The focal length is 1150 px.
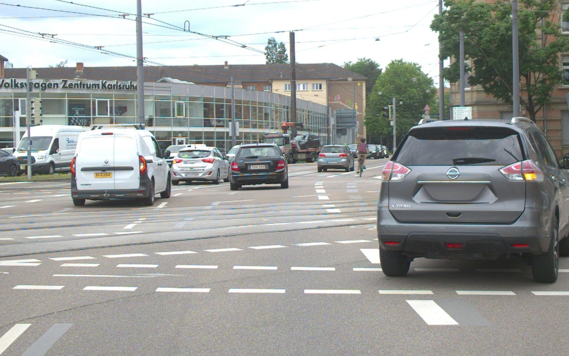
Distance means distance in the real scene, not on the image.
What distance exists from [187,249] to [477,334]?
6522 millimetres

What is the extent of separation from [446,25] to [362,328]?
208ft

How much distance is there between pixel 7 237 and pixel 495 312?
8806 millimetres

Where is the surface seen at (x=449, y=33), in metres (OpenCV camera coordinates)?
(10.00, -8.75, 69.94)

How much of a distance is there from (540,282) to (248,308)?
10.4 feet

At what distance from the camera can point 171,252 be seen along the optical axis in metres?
14.6

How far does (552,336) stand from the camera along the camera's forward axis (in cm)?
886

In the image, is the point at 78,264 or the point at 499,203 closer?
the point at 499,203

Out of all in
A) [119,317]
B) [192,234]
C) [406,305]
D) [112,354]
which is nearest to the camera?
[112,354]

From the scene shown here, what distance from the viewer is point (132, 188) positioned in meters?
25.1

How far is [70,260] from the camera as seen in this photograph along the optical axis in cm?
1346

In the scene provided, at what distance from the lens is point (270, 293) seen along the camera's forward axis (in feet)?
36.4

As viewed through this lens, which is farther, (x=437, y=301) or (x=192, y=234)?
(x=192, y=234)

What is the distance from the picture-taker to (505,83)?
235 feet

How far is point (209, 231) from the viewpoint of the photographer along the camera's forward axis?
693 inches

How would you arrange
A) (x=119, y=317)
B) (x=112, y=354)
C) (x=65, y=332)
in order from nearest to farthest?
(x=112, y=354), (x=65, y=332), (x=119, y=317)

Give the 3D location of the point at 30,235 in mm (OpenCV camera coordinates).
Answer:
(-3750, 841, 16967)

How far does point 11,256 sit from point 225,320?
5.30 m

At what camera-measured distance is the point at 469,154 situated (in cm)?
1316

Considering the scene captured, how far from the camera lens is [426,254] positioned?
36.6 ft

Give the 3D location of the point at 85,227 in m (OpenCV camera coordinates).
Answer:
(-3.24, 0.81, 18.65)

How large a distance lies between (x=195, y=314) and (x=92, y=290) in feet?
5.72
